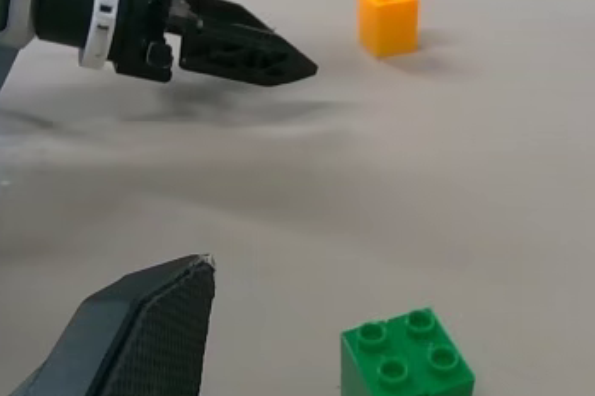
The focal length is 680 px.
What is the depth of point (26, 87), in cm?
41.2
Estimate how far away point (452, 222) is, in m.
0.313
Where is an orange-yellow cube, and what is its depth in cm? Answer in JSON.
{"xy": [386, 5], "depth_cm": 43.6}
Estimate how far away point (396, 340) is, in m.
0.211
